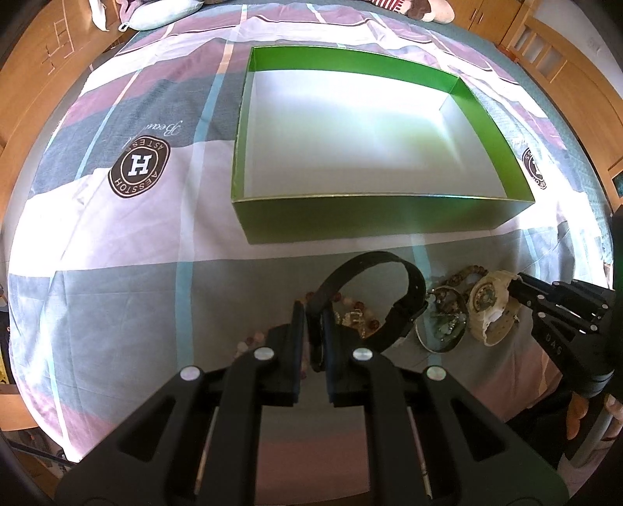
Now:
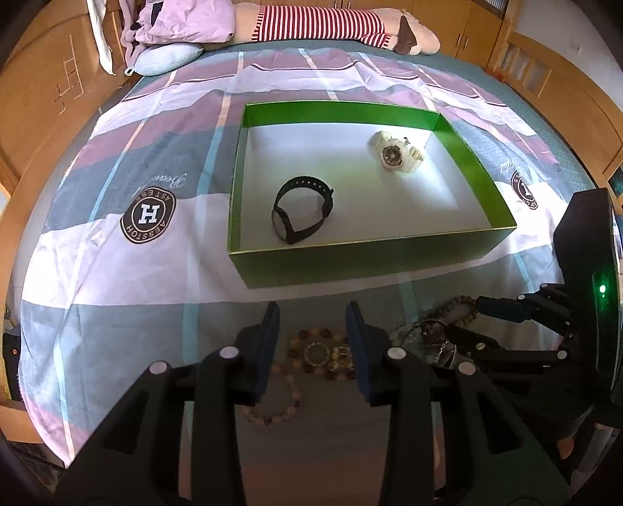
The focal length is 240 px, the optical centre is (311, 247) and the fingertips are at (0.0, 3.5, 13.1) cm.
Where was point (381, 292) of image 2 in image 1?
[394, 253]
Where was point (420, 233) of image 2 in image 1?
[435, 193]
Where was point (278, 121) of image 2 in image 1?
[287, 67]
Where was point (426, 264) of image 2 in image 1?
[440, 228]
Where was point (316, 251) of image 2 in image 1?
[327, 202]
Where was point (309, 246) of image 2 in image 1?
[320, 195]
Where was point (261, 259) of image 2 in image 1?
[267, 209]
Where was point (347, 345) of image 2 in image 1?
[359, 310]
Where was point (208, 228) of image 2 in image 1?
[206, 177]
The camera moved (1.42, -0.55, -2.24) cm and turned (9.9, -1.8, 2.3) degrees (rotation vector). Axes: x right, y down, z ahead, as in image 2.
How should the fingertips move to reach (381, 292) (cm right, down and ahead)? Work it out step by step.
Same point in image 1: (394, 253)
Lens distortion: small
Without the rotation = (394, 253) rotated by (-9.9, 1.8, -2.3) degrees = (405, 292)
Parallax in x = 405 - 381 = 24 px
Pixels from centre = 405 - 311 = 94 px
Depth = (focal length · move right - pixels from centre · move ahead) / parallax = (240 · 1.42 - 94 · (-2.24)) / 24 = (340.8 - (-210.56)) / 24 = 551.36 / 24 = 23.0 cm
Right of the camera ≈ 7.0 cm
Down from the camera ≈ 4.4 cm
Offset = (right, down, depth) - fingertips = (7.0, 4.4, 23.0) - (0.0, 3.5, 13.1) = (7.0, 0.9, 9.9) cm
Between the fingers? no
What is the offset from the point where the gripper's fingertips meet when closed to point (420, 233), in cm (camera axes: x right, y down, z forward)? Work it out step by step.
Same point in image 1: (435, 193)
Lens distortion: too large to triangulate
Depth by eye ≈ 25.4 cm
Right of the camera ≈ 12.4 cm
Down from the camera ≈ -1.7 cm
Offset = (right, down, depth) - fingertips = (12.4, -1.7, 25.4) - (0.0, 3.5, 13.1) = (12.4, -5.2, 12.3) cm
Between the fingers? no
